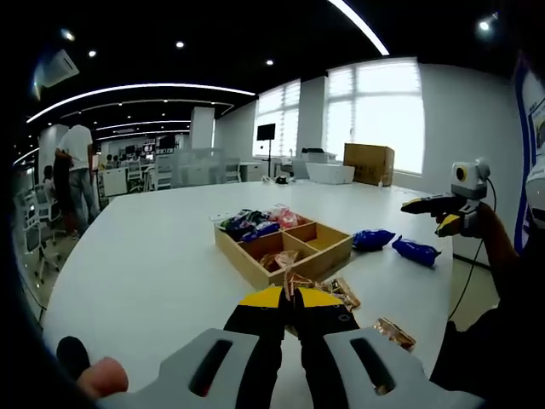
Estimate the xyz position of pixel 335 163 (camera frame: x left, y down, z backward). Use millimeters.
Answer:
(-789, -662, -2725)

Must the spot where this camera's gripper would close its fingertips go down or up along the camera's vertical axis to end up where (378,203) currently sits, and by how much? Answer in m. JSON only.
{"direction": "up", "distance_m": 0.059}

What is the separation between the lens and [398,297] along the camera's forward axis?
0.214 metres

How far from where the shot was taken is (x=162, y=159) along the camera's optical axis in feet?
8.052

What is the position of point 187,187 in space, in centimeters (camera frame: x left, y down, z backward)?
(57.5, -9.8, -92.9)

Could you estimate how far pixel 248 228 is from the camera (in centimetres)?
31.0

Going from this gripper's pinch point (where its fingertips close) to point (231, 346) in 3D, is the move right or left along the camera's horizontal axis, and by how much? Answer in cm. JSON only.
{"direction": "left", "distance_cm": 1.7}

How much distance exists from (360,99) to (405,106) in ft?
2.526

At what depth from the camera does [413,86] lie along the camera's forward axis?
1.608m

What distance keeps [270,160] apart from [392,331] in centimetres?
394.0

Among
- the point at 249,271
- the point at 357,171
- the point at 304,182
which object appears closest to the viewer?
the point at 249,271

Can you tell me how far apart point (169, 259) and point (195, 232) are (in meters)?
0.136

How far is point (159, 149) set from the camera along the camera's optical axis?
4707mm

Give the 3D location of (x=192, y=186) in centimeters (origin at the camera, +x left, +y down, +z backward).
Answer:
(71.8, -14.1, -122.2)

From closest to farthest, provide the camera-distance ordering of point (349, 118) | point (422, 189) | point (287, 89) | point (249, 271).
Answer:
point (249, 271) → point (422, 189) → point (349, 118) → point (287, 89)

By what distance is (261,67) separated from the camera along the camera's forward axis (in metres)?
3.085

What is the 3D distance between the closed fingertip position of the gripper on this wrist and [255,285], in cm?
14.2

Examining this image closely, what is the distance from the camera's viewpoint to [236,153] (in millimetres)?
5518

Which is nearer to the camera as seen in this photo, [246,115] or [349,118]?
[349,118]

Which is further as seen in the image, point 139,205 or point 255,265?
point 139,205

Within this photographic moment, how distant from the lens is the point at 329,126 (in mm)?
2899

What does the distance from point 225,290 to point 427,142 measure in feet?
8.476

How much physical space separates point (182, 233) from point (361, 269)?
1.358ft

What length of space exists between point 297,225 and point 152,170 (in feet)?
10.256

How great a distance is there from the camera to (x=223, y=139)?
6.255 m

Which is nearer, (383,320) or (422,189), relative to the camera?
(383,320)

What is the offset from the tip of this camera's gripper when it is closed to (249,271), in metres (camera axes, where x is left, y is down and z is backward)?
(0.053, 0.049, -0.126)
